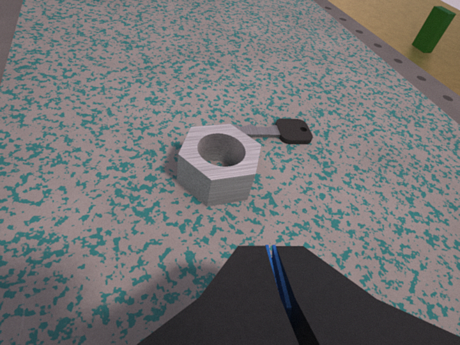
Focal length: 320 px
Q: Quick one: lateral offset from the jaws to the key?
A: Just about 1.7 cm right.
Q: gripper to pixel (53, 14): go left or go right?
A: From what I can see, left.
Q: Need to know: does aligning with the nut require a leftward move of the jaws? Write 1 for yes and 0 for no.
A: 1
